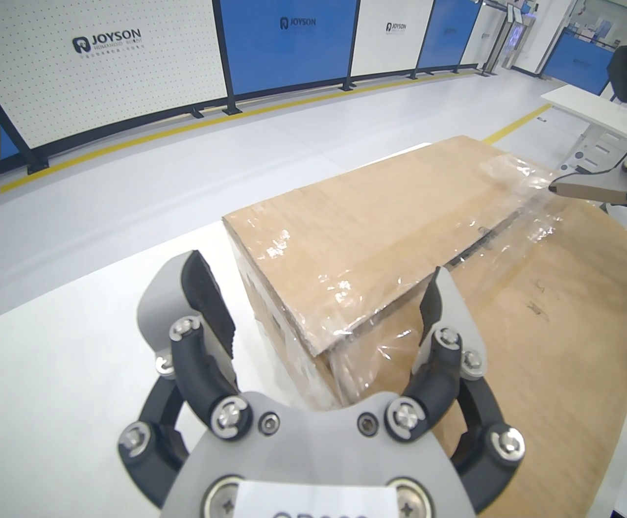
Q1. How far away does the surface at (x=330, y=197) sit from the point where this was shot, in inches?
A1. Around 6.8 in.

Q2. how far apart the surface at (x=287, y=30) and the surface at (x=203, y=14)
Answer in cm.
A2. Around 73.9 cm.

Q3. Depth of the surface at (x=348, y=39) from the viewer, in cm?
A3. 232.0 cm from the camera.

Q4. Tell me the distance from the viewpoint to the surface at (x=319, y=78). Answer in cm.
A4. 243.0 cm.

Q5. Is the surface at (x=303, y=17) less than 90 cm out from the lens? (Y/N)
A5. N

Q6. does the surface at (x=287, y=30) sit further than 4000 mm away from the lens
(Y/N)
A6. N

